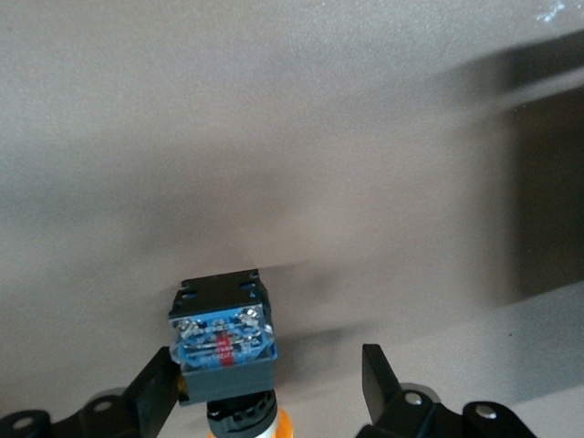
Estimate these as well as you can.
By my estimate, the yellow-capped button @ (286, 425) is 17cm from the camera.
Point (68, 170) lies at roughly 13cm from the camera.
The actual distance between point (71, 262) and the yellow-capped button @ (286, 425) is close to 12cm.
By my estimate, point (71, 262) is 14cm from the camera.
Of point (445, 320) and point (437, 425), the one nearer the lens is point (437, 425).
Measured from the camera, point (25, 141) is 12cm away.
